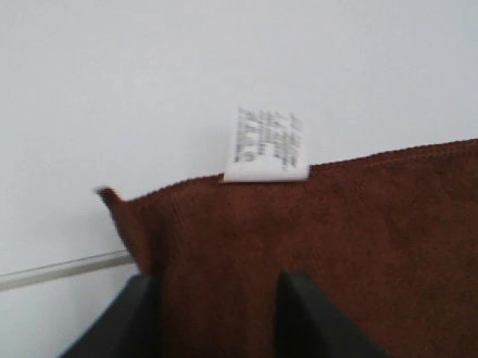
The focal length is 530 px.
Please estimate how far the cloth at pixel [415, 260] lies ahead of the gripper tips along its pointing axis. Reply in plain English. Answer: Approximately 0.049 metres.
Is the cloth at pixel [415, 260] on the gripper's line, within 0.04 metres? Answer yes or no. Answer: No
